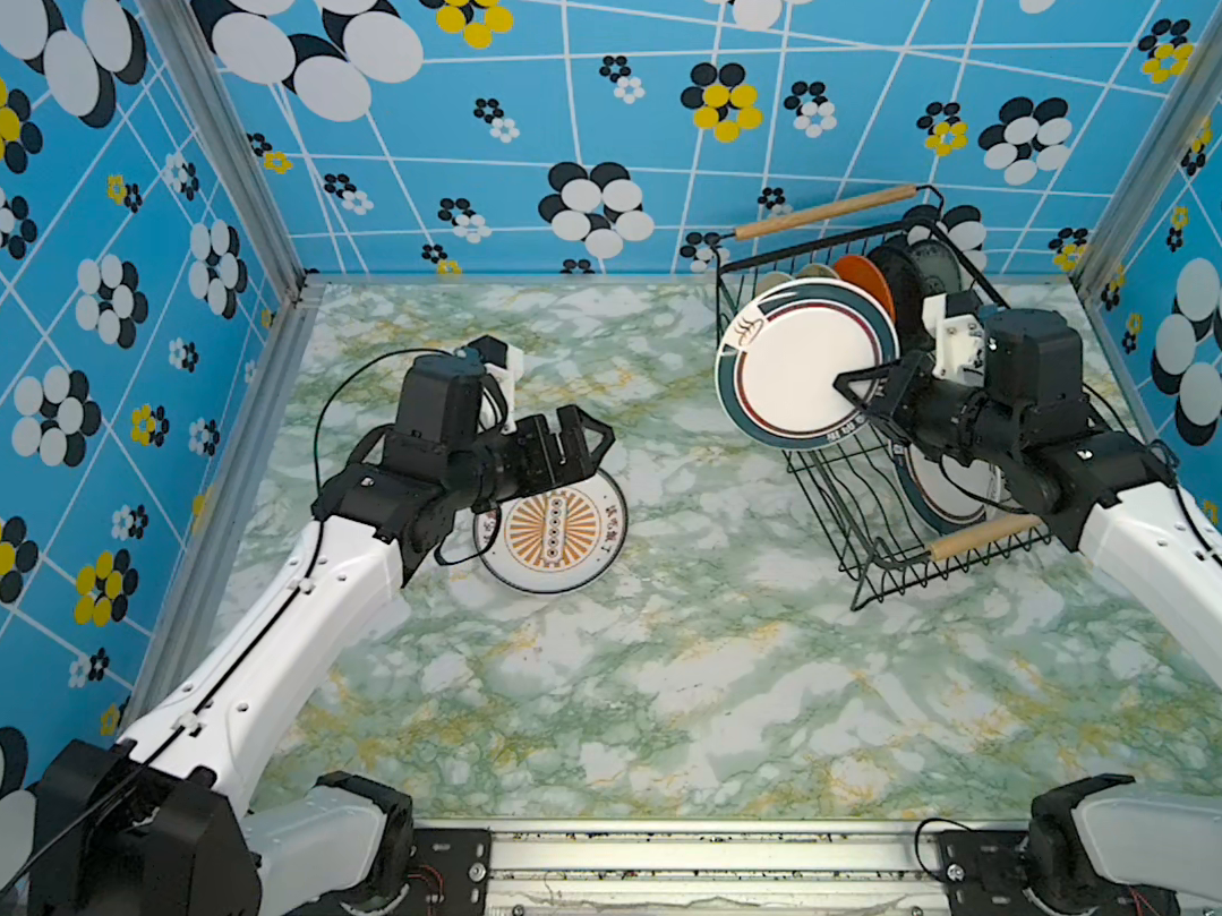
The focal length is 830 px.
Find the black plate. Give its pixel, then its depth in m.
(897, 263), 1.039 m
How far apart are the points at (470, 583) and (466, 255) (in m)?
0.516
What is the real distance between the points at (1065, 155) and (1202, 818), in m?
0.829
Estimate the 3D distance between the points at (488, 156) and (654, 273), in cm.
30.6
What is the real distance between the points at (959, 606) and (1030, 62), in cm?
64.2
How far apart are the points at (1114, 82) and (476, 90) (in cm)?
78.6
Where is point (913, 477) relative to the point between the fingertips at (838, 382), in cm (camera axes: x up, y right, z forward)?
-12.0, 13.5, 19.1
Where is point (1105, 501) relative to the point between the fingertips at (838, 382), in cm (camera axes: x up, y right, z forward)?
-6.9, 11.4, -25.4
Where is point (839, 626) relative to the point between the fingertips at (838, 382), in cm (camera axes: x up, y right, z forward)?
-26.9, 2.6, 10.4
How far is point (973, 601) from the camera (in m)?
0.918
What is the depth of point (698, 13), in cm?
95.8
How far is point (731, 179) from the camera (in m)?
1.142
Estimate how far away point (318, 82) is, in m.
1.012
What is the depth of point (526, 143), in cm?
109.2
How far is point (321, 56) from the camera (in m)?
0.990
